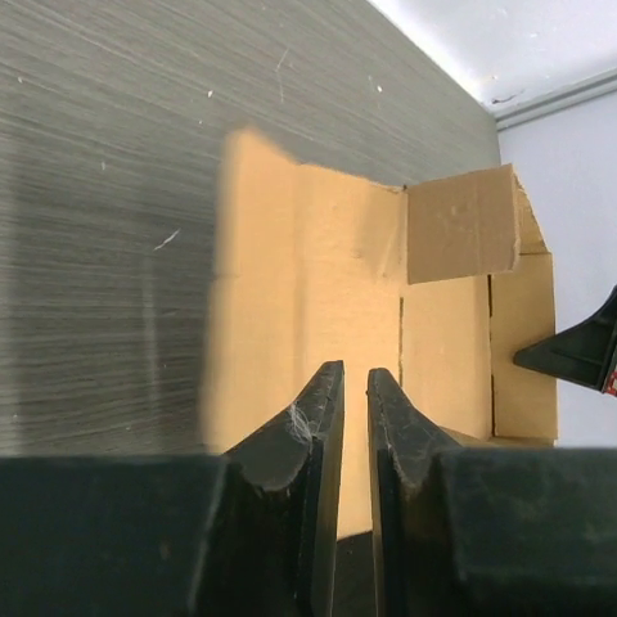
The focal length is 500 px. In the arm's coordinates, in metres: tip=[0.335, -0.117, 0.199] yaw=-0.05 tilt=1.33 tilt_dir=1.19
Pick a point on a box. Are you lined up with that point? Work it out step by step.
Box: pixel (366, 251)
Spot straight below the gripper: (60, 401)
Offset right in the image ≈ 0.086 m
Offset up in the image ≈ 0.080 m
Image right, in the arm's axes = (cos(yaw), sin(yaw)) = (cos(-0.05), sin(-0.05)) = (0.999, -0.050)
Image up, in the arm's axes = (-sin(yaw), cos(yaw)) = (0.050, 0.999)
Move = offset right × image right + offset up × image up = 0.086 × (0.999, -0.050) + 0.080 × (0.050, 0.999) = (0.090, 0.076) m
Goal = tip + move = (0.335, -0.117) + (0.090, 0.076) = (0.425, -0.041) m
Distance to move = √(0.090² + 0.076²) = 0.118 m
Lined up (within 0.02 m)? 0.118 ≥ 0.02, so no
